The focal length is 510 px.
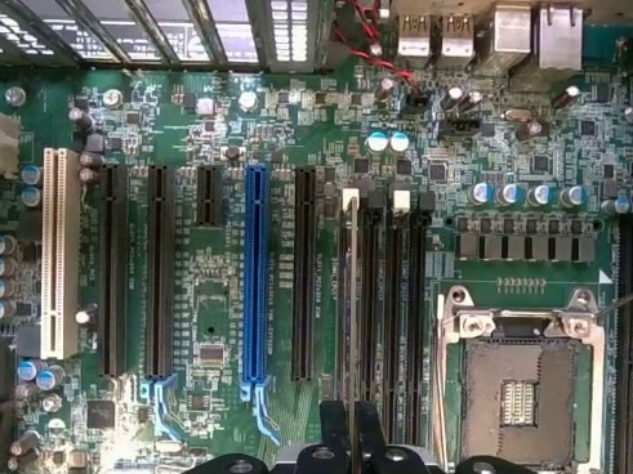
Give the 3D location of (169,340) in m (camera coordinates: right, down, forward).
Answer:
(-0.063, 0.044, 0.213)

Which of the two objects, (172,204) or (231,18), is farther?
(172,204)

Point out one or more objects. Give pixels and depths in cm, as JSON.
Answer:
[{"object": "vent slats", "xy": [199, 4], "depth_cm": 16.8}, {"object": "motherboard", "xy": [208, 294], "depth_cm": 22.0}, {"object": "ram", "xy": [347, 320], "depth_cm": 21.6}]

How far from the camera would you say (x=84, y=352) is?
0.709 ft

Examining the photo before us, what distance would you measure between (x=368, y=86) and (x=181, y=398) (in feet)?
0.522

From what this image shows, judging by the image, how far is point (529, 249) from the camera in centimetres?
22.0

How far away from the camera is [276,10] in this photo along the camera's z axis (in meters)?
0.168

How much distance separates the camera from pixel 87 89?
0.221 m

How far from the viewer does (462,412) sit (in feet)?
0.718

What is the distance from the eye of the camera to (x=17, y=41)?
0.197 meters

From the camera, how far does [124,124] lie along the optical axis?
221 mm

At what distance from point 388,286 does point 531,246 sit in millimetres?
64

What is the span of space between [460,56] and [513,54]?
0.80 inches

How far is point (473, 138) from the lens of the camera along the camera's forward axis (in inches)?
8.90

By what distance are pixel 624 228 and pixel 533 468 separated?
0.113 metres

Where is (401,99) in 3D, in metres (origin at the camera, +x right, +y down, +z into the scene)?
(0.037, -0.059, 0.223)

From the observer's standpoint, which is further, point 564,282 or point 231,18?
point 564,282
